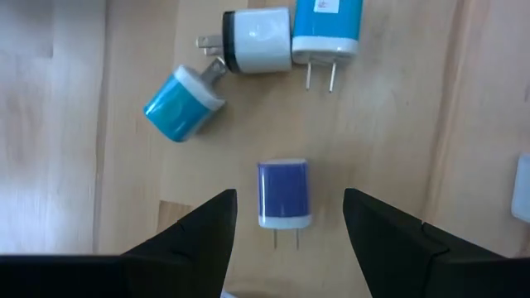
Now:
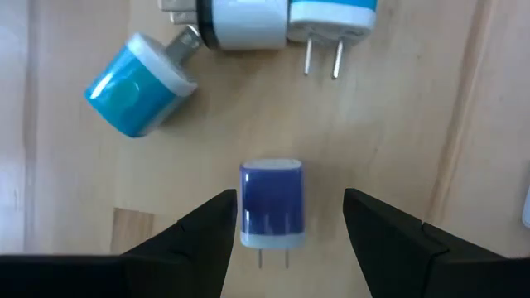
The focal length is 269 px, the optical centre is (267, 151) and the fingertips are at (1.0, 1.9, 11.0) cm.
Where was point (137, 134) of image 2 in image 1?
[180, 139]
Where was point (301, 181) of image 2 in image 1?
[305, 174]
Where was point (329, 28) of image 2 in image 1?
[322, 54]
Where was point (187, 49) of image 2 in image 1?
[217, 74]
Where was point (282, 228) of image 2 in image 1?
[292, 211]
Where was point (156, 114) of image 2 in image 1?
[194, 124]
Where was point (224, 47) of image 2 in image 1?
[244, 72]
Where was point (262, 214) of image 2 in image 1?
[275, 201]
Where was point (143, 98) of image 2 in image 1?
[184, 112]
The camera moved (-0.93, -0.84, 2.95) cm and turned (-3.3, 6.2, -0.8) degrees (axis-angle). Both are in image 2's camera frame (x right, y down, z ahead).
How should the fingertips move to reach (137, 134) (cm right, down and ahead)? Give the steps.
In image 1: (180, 139)
Lens distortion: small
Corrected for the turn = (180, 139) rotated by (3.3, -6.2, 0.8) degrees = (146, 121)
Disparity in y = 121 - 134 = -13 px
Pixels from centre = 121 - 151 = -30 px
Depth = (focal length * move down - pixels from centre * move ahead) / disparity = (269 * (-0.84) - (-30) * 2.95) / (-13) = (-225.96 - (-88.5)) / (-13) = -137.46 / (-13) = 10.6 cm
Right of the camera = (x - centre x) * depth / focal length = (137 - 267) * 10.6 / 269 = -5.1 cm
Down from the camera = (y - centre y) * depth / focal length = (134 - 151) * 10.6 / 269 = -0.7 cm
Offset = (right, down, depth) - fingertips = (-5.1, -0.7, 10.6) - (1.0, 1.9, 11.0) = (-6.1, -2.6, -0.4) cm
Between the fingers? no
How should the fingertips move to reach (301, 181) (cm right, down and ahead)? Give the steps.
In image 1: (305, 174)
Lens distortion: small
Corrected for the turn = (305, 174) rotated by (3.3, -6.2, 0.8) degrees = (275, 159)
Disparity in x = 275 - 301 = -26 px
Pixels from centre = 275 - 267 = 8 px
Depth = (focal length * move right - pixels from centre * move ahead) / disparity = (269 * (-0.93) - 8 * 2.95) / (-26) = (-250.17 - 23.6) / (-26) = -273.77 / (-26) = 10.5 cm
Right of the camera = (x - centre x) * depth / focal length = (301 - 267) * 10.5 / 269 = 1.3 cm
Down from the camera = (y - centre y) * depth / focal length = (181 - 151) * 10.5 / 269 = 1.2 cm
Offset = (right, down, depth) - fingertips = (1.3, 1.2, 10.5) - (1.0, 1.9, 11.0) = (0.3, -0.7, -0.5) cm
Between the fingers? yes
